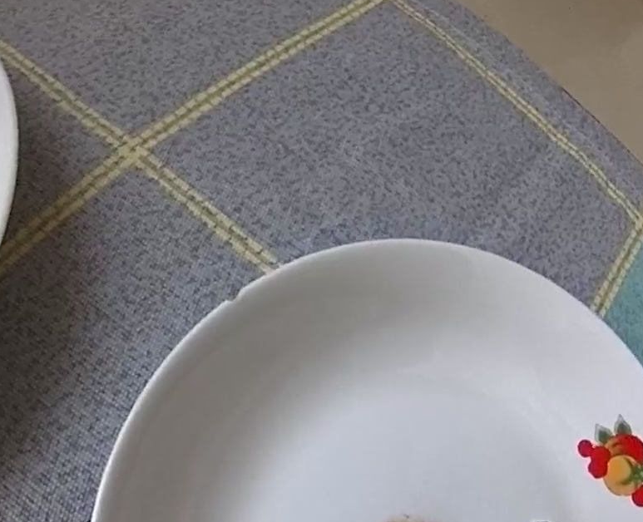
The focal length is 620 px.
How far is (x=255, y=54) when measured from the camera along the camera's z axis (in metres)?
0.23

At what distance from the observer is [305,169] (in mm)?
210

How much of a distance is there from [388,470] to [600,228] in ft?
0.50

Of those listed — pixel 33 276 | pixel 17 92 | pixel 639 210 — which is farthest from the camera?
pixel 639 210

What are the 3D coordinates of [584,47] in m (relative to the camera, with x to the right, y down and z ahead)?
(0.143, -0.125, 0.312)

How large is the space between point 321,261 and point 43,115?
0.11m

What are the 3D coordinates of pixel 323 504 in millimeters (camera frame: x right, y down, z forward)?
(0, 61, 148)

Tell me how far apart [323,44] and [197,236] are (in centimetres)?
10.4

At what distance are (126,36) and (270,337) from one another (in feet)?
0.46

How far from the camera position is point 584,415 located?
0.565ft

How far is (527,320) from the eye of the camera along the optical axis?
0.17 metres

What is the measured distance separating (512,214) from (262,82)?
105 millimetres

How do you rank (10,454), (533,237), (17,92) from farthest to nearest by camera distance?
(533,237), (17,92), (10,454)

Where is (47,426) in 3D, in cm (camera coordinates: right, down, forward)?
(-7.3, 4.1, 14.9)

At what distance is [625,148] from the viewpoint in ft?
0.91

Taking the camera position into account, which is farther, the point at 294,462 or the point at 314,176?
the point at 314,176

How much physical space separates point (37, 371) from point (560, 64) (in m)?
0.28

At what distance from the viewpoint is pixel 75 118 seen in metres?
0.19

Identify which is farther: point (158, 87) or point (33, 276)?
point (158, 87)

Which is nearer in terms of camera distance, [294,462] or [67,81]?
[294,462]

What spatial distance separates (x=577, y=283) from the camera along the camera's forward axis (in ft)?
0.74

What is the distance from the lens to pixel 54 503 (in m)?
0.14

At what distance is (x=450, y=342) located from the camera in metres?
0.17
